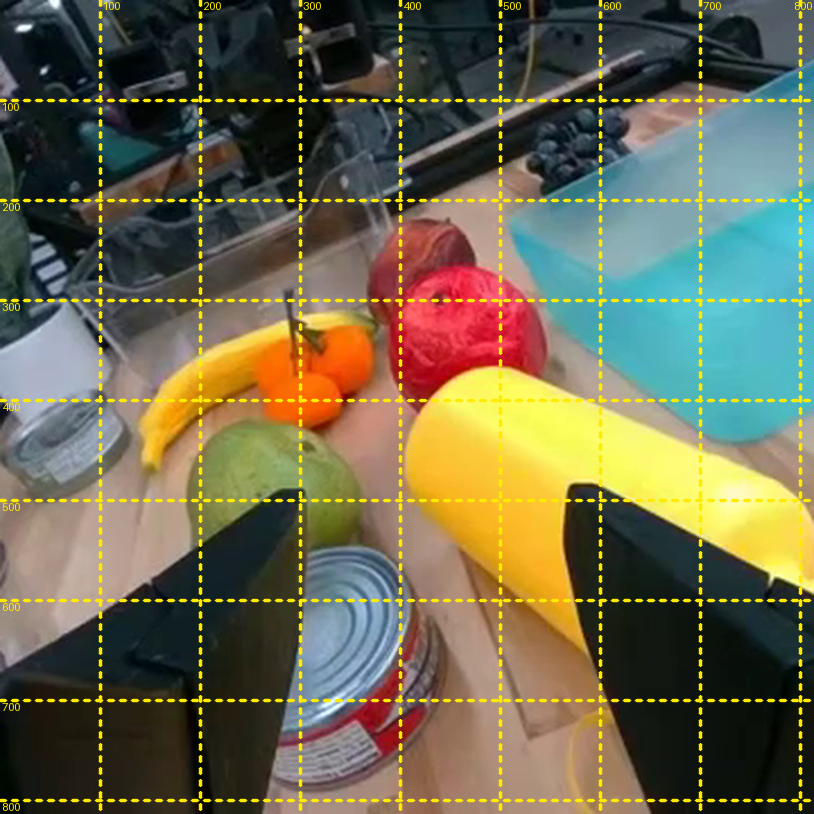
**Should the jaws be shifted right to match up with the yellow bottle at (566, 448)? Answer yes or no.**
Yes

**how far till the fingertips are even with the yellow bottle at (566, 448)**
4.8 inches

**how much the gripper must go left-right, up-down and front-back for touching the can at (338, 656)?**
Left: 1.0 inches, then down: 4.5 inches, then forward: 4.4 inches

